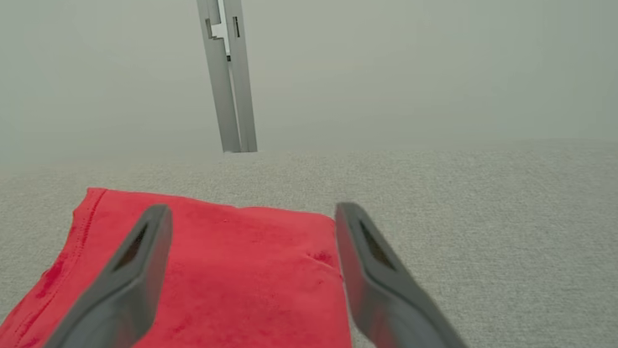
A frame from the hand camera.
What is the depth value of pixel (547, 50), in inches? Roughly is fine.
30
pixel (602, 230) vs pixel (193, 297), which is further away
pixel (602, 230)
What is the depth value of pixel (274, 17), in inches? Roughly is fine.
29
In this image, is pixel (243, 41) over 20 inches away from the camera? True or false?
true
